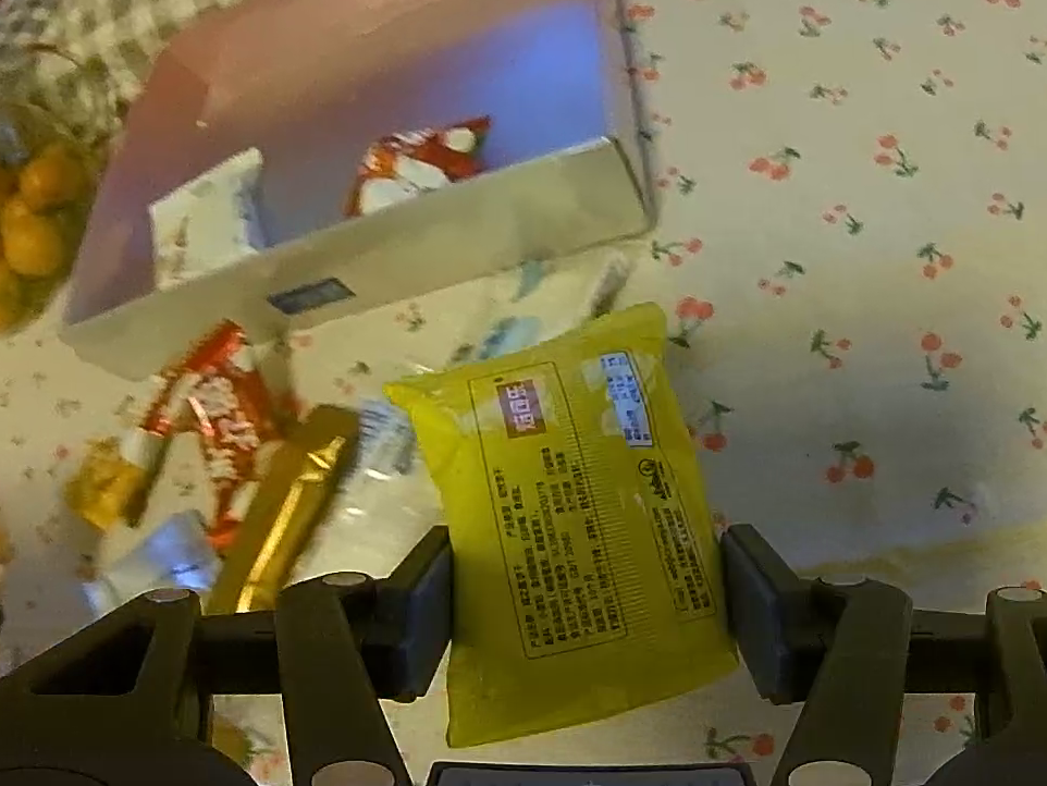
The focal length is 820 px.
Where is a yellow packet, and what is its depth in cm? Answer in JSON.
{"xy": [588, 591], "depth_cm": 12.5}
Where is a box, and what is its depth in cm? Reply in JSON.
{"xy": [479, 5], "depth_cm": 37.4}
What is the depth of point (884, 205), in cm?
25.2
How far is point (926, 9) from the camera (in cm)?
28.9
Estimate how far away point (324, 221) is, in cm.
33.6
